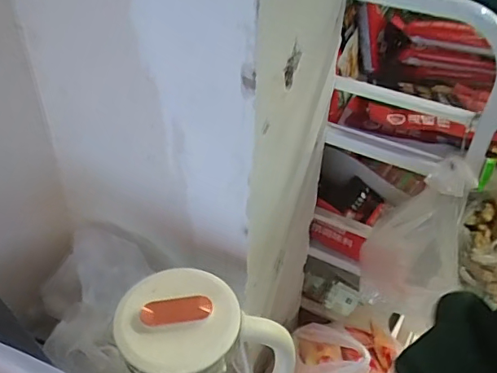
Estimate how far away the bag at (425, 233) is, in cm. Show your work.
Edge pixels: (466, 161), (364, 298)
True size ≈ 26.1 cm
Size in pixels = √((466 - 364)² + (298 - 161)²) = 171 px
Focal length ≈ 490 px
Depth = focal length × true size / size in pixels = 490 × 26.1 / 171 = 74.8 cm
